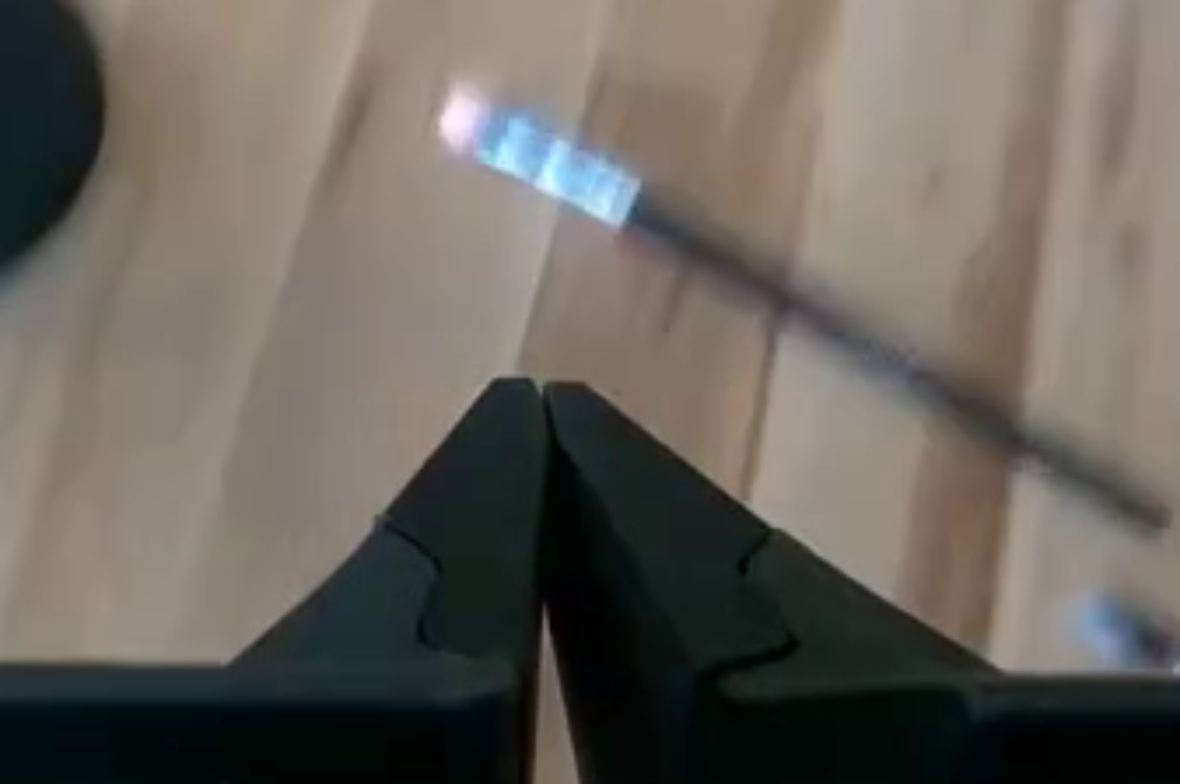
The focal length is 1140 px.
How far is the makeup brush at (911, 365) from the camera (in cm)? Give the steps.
True size ≈ 14.4 cm
Opposite edges: (442, 105), (1167, 508)
Size in the image = √((1167 − 442)² + (508 − 105)²) = 829 px
Depth = focal length × true size / size in the image = 1140 × 14.4 / 829 = 19.8 cm
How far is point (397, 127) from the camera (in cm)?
20.9
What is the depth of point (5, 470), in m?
0.190
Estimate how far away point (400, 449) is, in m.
0.193
